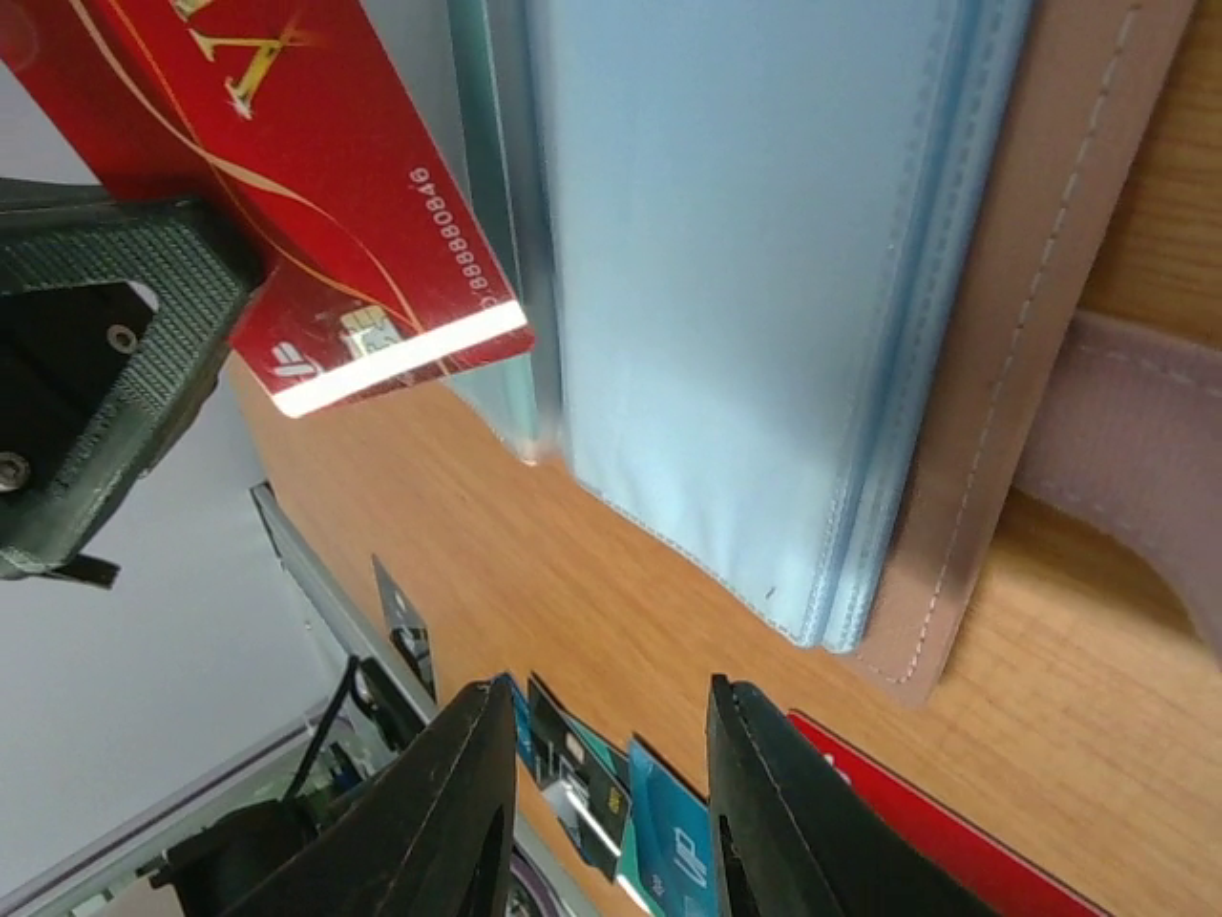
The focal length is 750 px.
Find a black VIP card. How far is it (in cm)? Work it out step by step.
Location: (587, 797)
Endpoints: (527, 695), (619, 847)
Size in the image = sqrt((619 - 527)**2 + (847 - 695)**2) = 178 px
Real size ~ 6.0 cm
Distance = focal length * real size / size in the image = 750 * 6.0 / 178 = 25.3 cm
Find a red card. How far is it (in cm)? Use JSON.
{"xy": [270, 106], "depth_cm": 10.5}
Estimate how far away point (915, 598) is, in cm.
9.7
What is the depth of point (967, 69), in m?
0.06
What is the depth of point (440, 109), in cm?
12.3
